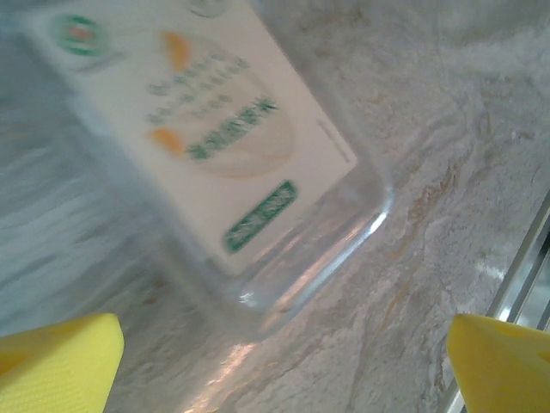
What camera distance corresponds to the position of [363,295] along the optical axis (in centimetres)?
17.7

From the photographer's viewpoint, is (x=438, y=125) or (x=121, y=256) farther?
(x=438, y=125)

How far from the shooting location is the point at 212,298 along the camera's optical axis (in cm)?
14.7

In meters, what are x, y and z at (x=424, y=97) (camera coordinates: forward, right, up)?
(0.204, 0.089, 0.067)

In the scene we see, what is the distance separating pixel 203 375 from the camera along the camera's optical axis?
14.4 cm

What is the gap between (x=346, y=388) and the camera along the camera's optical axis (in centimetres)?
17.0

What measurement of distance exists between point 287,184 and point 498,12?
0.239 meters

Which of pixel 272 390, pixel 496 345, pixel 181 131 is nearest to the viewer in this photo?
pixel 496 345

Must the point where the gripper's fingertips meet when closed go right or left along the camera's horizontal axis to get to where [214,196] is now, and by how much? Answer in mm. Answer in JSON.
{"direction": "left", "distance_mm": 20}

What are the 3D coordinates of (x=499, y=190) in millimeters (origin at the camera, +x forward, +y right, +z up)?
(225, 148, 11)

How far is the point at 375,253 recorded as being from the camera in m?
0.182

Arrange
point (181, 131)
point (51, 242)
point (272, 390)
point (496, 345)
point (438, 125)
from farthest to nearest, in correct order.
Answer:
point (438, 125)
point (272, 390)
point (51, 242)
point (181, 131)
point (496, 345)

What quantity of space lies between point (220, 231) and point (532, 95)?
267 mm

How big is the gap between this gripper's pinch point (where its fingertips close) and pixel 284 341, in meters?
0.072

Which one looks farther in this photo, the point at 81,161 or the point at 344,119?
the point at 344,119

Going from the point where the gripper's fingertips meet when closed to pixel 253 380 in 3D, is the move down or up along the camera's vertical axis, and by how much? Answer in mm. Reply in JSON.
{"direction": "down", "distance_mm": 43}

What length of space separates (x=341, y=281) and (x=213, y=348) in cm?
7.0

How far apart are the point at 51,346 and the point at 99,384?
0.020 metres

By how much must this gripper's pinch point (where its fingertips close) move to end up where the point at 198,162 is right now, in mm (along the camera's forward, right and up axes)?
(5, -25, 48)

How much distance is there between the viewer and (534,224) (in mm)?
238

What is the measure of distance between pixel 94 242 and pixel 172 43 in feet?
0.265

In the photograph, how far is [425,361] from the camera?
0.191 metres

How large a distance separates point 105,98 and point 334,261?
4.93 inches

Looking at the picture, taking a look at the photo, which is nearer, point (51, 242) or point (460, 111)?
point (51, 242)

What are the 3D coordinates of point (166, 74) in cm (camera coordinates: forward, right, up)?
(9.7, -3.3, 3.8)

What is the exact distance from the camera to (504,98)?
9.20 inches

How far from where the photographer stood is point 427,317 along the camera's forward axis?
0.193m
